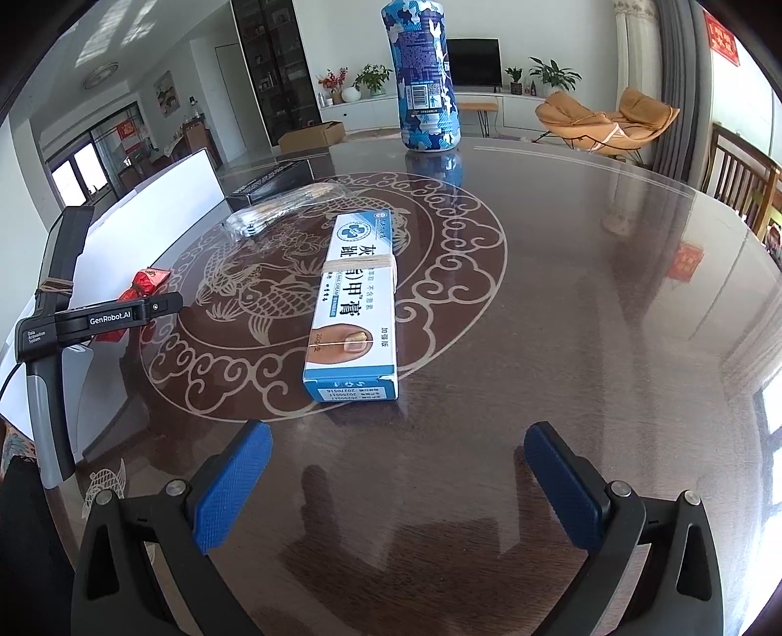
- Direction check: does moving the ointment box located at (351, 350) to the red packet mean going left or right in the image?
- Left.
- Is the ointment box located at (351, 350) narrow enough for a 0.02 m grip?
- No.
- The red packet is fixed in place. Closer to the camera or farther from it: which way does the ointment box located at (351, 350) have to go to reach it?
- Farther.
